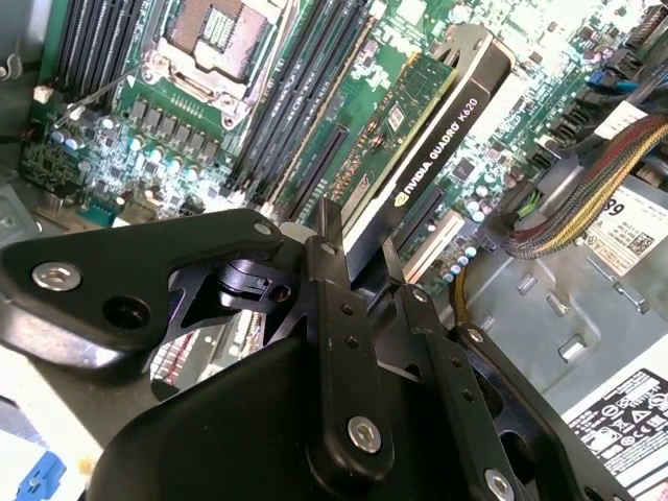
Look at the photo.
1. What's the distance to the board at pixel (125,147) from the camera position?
28cm
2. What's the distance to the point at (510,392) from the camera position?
10cm
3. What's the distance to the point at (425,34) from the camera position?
25cm
